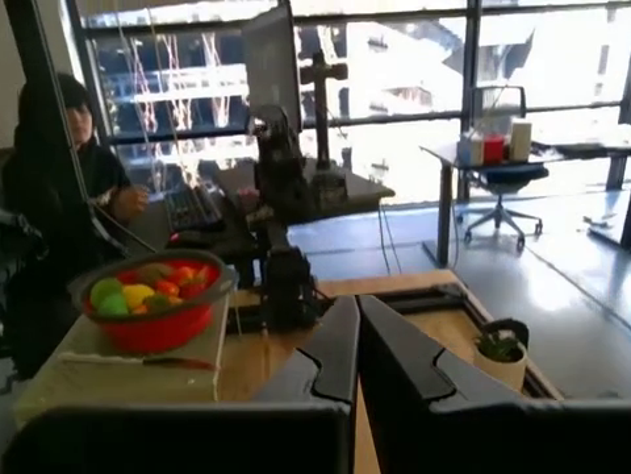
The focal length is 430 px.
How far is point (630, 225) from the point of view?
10.033 feet

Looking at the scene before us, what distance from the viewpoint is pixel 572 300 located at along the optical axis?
2525 mm

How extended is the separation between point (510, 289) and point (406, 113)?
6.384ft

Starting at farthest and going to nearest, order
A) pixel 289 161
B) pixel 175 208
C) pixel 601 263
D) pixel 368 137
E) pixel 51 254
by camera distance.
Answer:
pixel 368 137 > pixel 601 263 > pixel 175 208 > pixel 51 254 > pixel 289 161

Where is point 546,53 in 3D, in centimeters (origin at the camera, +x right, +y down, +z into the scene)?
(214.5, -170.5, 389.4)

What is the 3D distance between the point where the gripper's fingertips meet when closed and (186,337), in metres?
0.506

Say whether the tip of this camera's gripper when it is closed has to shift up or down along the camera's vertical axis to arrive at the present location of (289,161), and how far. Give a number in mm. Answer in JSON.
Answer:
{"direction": "up", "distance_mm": 141}

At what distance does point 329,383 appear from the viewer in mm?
62

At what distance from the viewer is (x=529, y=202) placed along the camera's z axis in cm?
401.8

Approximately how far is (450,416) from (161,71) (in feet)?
13.324

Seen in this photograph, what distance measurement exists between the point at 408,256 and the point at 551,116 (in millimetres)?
2235

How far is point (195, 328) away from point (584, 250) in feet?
11.072

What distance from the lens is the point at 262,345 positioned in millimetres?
830

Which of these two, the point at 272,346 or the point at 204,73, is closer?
the point at 272,346

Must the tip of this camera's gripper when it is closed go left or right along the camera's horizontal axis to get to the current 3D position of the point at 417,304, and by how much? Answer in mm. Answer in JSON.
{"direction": "right", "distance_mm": 207}

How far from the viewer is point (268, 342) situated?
2.732 feet

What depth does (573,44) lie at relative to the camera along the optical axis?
3885 mm

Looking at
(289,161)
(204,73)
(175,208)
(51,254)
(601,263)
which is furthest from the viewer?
(204,73)

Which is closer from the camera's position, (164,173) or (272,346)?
(272,346)

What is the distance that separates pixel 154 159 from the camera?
382.4 cm

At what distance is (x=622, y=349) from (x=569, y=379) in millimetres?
416

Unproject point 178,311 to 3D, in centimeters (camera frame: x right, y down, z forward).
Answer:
(-16.9, 9.2, 52.4)

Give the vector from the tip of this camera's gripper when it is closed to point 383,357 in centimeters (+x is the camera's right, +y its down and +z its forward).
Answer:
(0.0, 0.3, -3.2)

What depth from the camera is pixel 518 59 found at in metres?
3.897

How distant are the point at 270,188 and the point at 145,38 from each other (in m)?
3.495

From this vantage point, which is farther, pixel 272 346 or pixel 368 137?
pixel 368 137

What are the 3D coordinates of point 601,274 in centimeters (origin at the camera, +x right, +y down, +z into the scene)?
(190.9, 25.1, 278.9)
